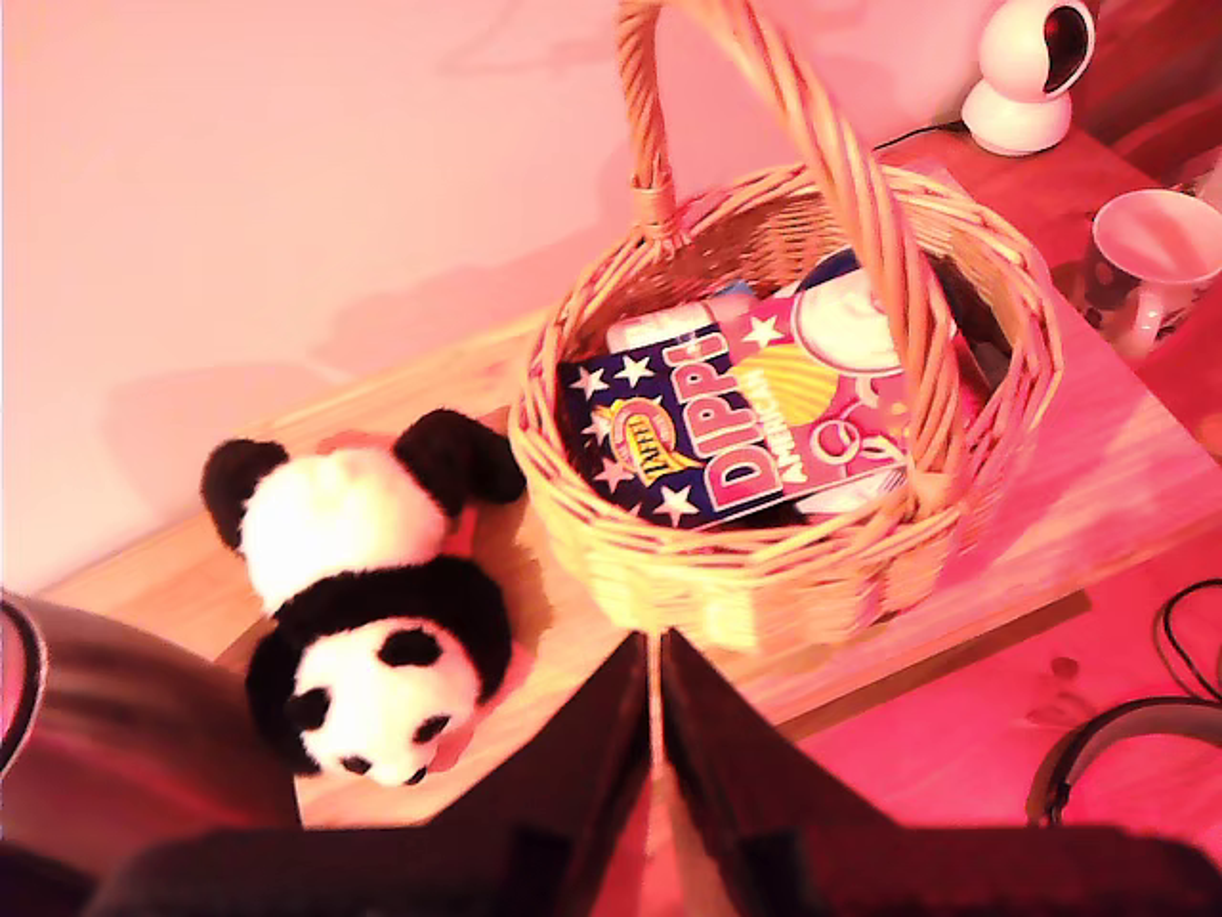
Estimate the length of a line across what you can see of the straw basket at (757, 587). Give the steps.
Physical size ≈ 19.0 cm
Edges: (575, 283), (1043, 409)
Size in the image = sqrt((1043 - 575)^2 + (409 - 283)^2) = 485 px
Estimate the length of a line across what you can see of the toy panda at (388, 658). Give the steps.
Physical size ≈ 15.0 cm
Edges: (357, 447), (406, 781)
Size in the image = sqrt((406 - 357)^2 + (781 - 447)^2) = 338 px
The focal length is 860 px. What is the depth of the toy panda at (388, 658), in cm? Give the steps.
Distance = focal length * physical size / size in the image = 860 * 15.0 / 338 = 38.2 cm
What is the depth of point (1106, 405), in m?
0.44
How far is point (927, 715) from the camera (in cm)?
50.5
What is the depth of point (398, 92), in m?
0.50
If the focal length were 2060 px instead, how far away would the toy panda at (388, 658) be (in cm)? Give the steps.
Distance = focal length * physical size / size in the image = 2060 * 15.0 / 338 = 91.4 cm
